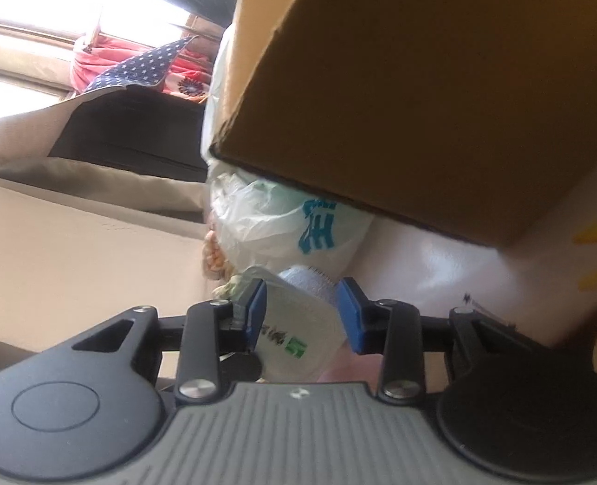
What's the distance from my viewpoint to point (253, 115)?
3 inches
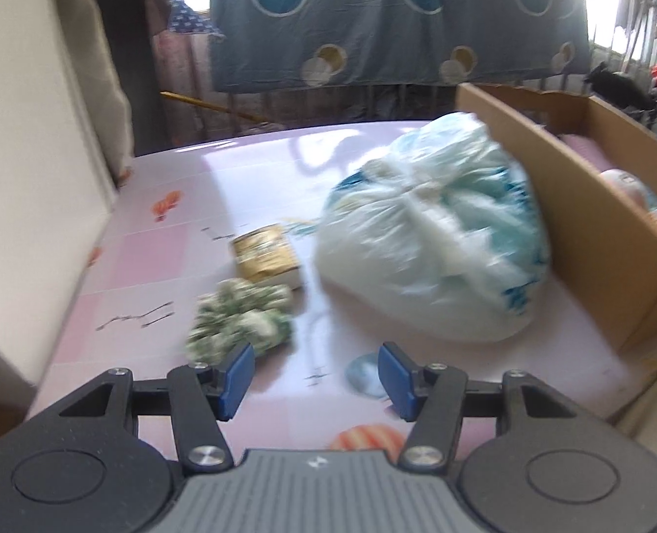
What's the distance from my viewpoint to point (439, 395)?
3 inches
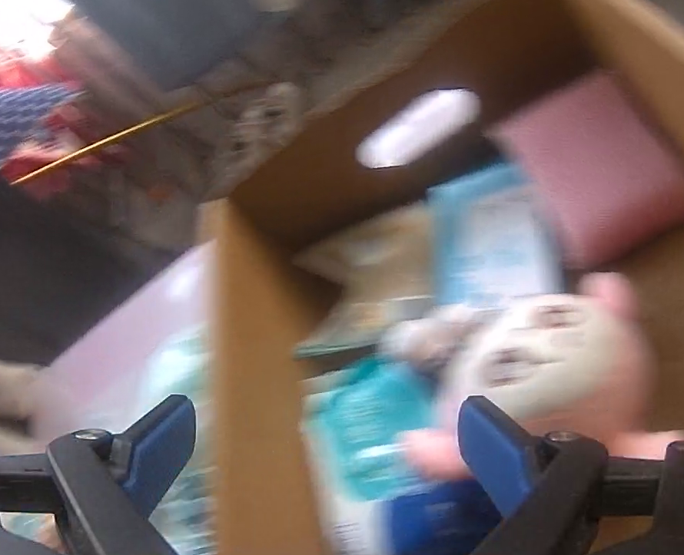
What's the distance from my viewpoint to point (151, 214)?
64 inches
